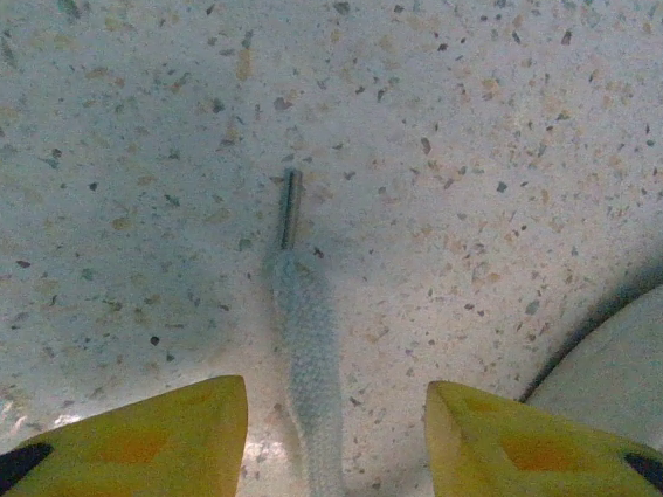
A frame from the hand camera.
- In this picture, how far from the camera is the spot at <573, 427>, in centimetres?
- Looks like 7.0 cm.
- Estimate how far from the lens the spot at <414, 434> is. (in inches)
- It's roughly 5.2 in from the lens.
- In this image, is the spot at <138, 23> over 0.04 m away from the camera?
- yes
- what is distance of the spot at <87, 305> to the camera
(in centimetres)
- 9.3 cm, roughly.
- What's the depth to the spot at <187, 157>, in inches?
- I'd estimate 3.6 in.
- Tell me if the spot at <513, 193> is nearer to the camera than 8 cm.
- no
